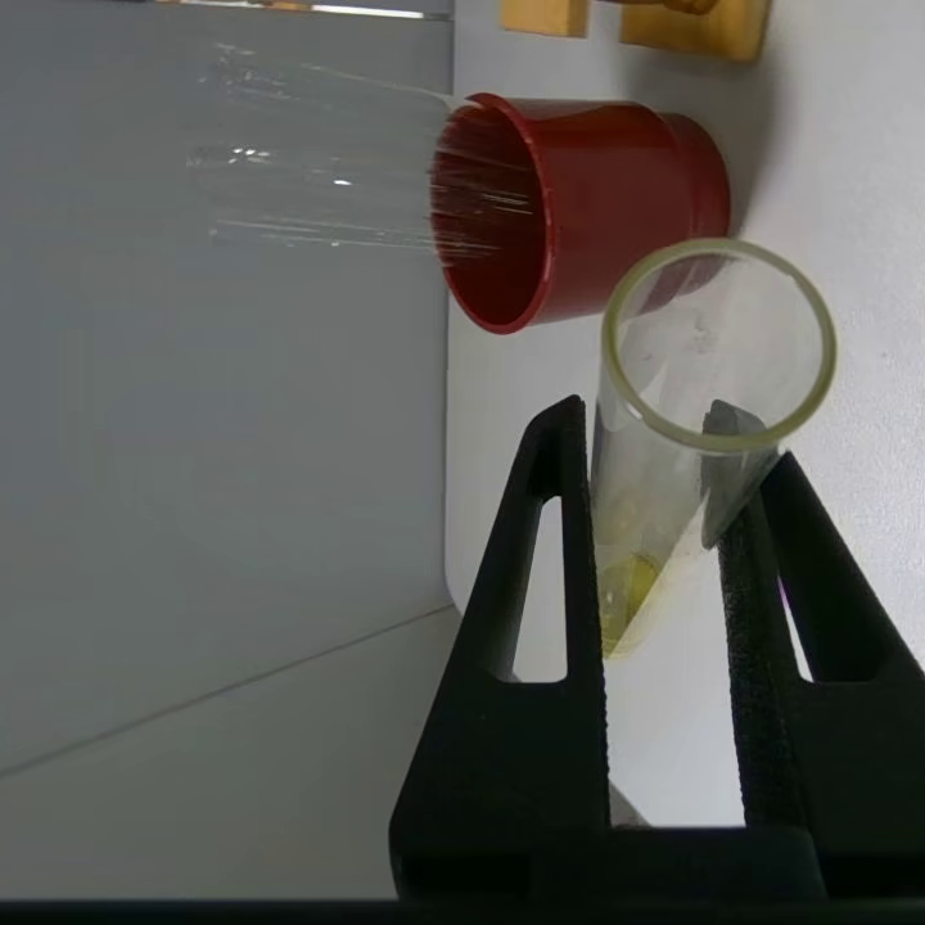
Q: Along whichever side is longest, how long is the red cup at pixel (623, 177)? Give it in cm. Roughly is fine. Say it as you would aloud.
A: Eleven centimetres
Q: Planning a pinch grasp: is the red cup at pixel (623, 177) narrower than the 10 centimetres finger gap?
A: Yes
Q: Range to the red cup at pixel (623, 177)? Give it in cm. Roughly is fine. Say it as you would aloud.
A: Twenty-eight centimetres
